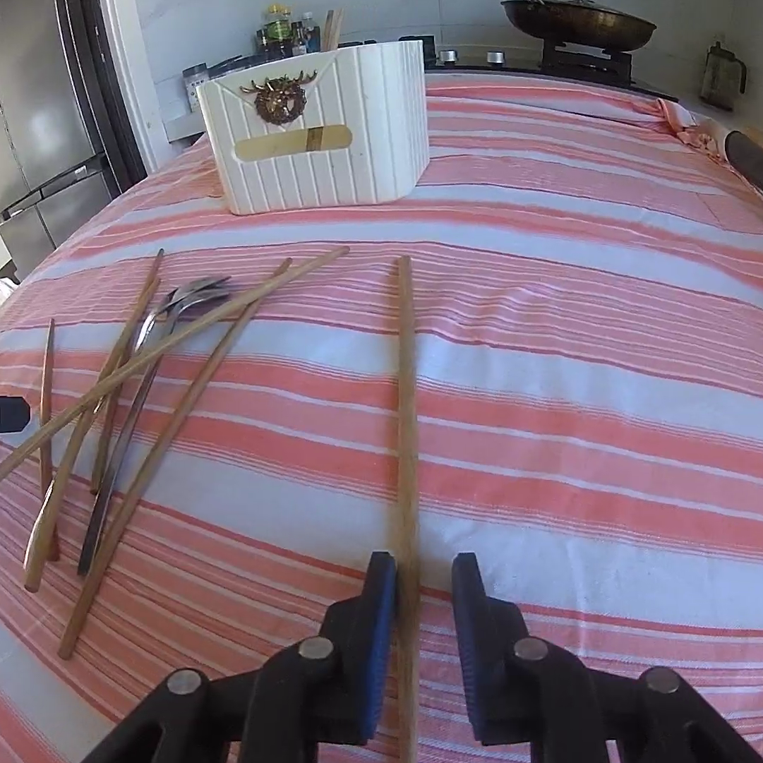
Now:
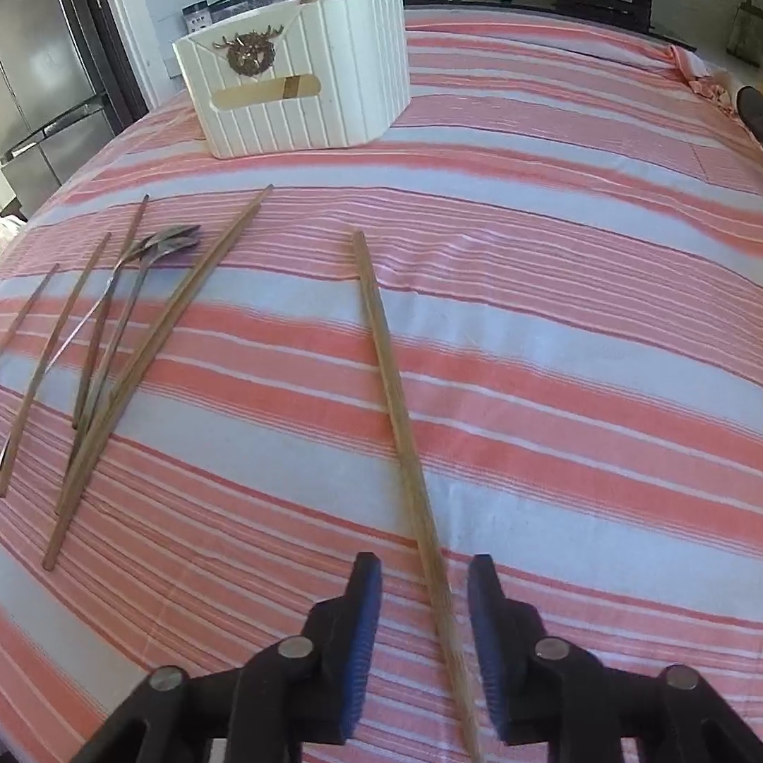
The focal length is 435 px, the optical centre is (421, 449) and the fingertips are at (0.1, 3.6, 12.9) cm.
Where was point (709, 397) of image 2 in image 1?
out of view
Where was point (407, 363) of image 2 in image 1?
[495, 418]
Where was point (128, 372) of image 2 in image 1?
[162, 431]
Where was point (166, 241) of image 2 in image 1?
[195, 293]
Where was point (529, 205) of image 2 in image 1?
[577, 259]
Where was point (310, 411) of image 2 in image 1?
[380, 471]
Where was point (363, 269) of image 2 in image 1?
[425, 322]
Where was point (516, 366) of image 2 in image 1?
[605, 416]
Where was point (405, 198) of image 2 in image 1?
[455, 253]
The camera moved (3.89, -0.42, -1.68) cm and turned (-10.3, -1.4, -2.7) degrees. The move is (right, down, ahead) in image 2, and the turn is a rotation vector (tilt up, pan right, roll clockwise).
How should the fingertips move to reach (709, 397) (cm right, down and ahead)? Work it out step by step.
In image 1: out of view, so can't triangulate
Estimated depth ≈ 15.9 cm
Right of the camera ≈ 12.6 cm
Down from the camera ≈ -2.3 cm
From the fingertips = (right, down, depth) - fingertips = (12.6, -2.3, 15.9) - (0.1, 3.6, 12.9) = (12.5, -5.9, 3.0) cm
Between the fingers? no
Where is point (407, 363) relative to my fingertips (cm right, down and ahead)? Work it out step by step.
In image 1: (495, 418)
Lens distortion: small
With the camera's turn undone = (495, 418) rotated by (10.3, 1.4, 2.7) degrees = (512, 341)
Shift in x = 512 - 407 = 105 px
Pixels from centre = 512 - 421 = 91 px
Depth = (focal length * move right - pixels from centre * move ahead) / shift = (435 * 3.89 - 91 * (-1.68)) / 105 = (1692.15 - (-152.88)) / 105 = 1845.03 / 105 = 17.6 cm
Right of the camera = (x - centre x) * depth / focal length = (407 - 421) * 17.6 / 435 = -0.6 cm
Down from the camera = (y - centre y) * depth / focal length = (363 - 449) * 17.6 / 435 = -3.5 cm
From the fingertips = (right, down, depth) - fingertips = (-0.6, -3.5, 17.6) - (0.1, 3.6, 12.9) = (-0.7, -7.1, 4.7) cm
Between the fingers? no
